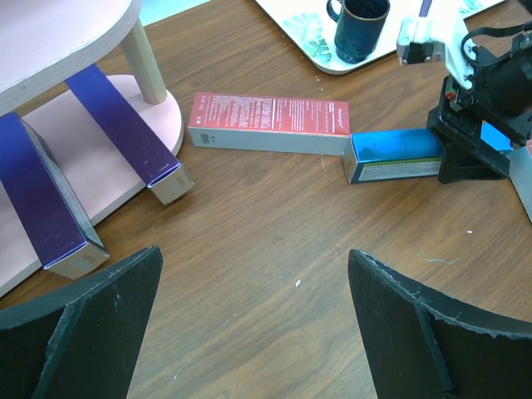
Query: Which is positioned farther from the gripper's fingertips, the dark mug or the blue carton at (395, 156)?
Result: The dark mug
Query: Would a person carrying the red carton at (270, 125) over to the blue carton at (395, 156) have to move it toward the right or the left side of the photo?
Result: Right
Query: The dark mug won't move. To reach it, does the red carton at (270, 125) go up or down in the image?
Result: Up
